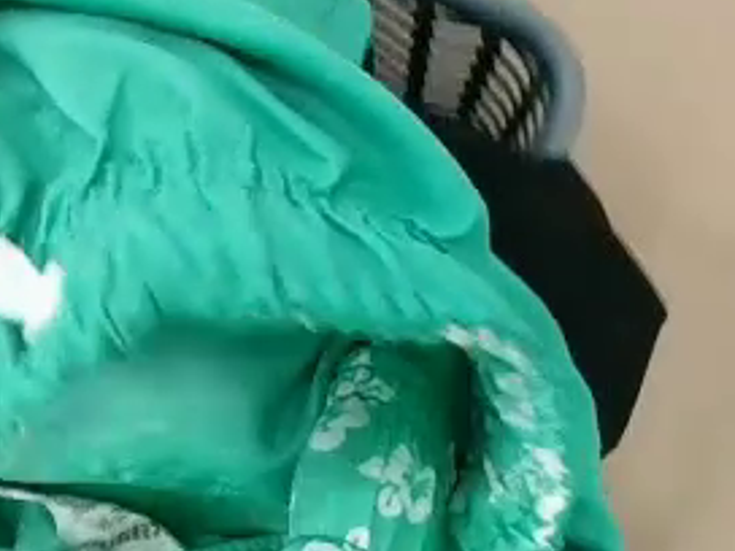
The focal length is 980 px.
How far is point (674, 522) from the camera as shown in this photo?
33.0cm

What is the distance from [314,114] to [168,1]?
0.089ft

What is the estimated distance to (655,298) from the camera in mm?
227

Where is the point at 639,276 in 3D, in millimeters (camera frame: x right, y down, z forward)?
(64, 0, 224)

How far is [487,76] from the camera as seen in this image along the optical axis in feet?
0.850

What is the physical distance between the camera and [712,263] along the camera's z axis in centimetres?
34.3

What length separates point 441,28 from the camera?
24.4cm

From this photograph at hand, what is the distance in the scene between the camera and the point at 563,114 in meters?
0.221

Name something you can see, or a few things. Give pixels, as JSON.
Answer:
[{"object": "shorts", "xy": [133, 374]}]

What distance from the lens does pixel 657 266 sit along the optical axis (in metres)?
0.344

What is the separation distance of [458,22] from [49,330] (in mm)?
144

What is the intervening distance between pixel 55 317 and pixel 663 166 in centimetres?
27.1

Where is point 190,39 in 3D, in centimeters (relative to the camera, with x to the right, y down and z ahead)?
(-2.6, -3.5, 13.9)

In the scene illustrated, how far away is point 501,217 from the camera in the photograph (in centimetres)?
21.5
